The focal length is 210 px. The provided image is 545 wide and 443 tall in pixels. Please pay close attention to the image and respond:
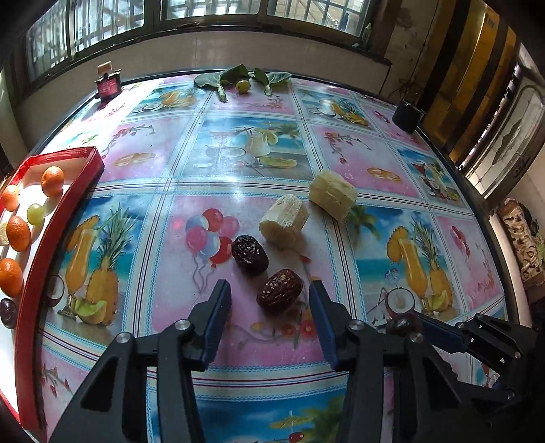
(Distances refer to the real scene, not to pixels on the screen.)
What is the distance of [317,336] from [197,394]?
8.3 cm

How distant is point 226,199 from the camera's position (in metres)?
0.168

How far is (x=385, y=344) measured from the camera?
7.0 centimetres

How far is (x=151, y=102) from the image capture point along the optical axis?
10.66 inches

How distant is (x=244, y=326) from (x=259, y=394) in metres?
0.045

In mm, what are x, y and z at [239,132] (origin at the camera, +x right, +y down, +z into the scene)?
(-36, -115, 228)

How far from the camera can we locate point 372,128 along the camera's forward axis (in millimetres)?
302

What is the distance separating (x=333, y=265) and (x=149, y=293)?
5.20 inches

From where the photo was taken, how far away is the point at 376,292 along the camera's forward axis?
14.2cm

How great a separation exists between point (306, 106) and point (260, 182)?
0.209 meters

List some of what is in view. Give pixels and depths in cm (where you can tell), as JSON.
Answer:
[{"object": "wrinkled brown date", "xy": [279, 295], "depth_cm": 11.7}, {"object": "small fruit", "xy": [243, 84], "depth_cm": 29.2}, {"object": "small red bottle", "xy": [108, 83]}, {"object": "black holder", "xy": [407, 114], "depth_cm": 31.4}, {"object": "green grape", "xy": [35, 211]}, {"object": "red tray", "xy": [65, 211]}]

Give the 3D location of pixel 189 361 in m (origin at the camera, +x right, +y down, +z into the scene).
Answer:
(-0.030, 0.049, 0.063)

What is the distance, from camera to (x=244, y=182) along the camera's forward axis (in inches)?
7.16

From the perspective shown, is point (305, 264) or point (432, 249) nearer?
point (305, 264)

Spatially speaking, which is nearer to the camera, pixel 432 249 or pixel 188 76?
pixel 432 249

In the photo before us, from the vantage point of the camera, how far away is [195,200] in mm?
164

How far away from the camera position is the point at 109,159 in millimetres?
182

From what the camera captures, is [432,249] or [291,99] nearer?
[432,249]
